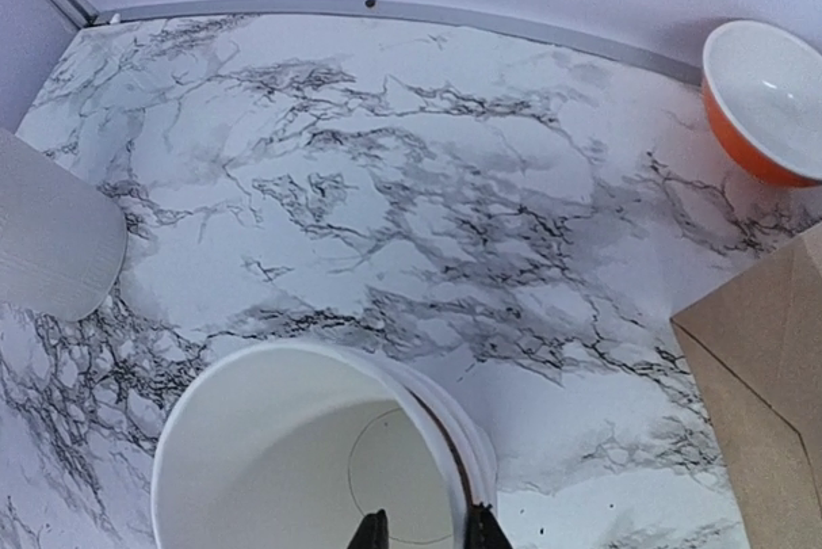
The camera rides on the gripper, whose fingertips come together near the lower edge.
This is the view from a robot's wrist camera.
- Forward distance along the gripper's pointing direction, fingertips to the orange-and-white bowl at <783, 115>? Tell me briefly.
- I'd say 193 millimeters.
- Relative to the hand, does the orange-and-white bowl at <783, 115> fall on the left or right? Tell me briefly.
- I'm going with right.
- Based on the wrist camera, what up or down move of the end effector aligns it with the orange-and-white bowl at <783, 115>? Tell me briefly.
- About 94 millimeters up.
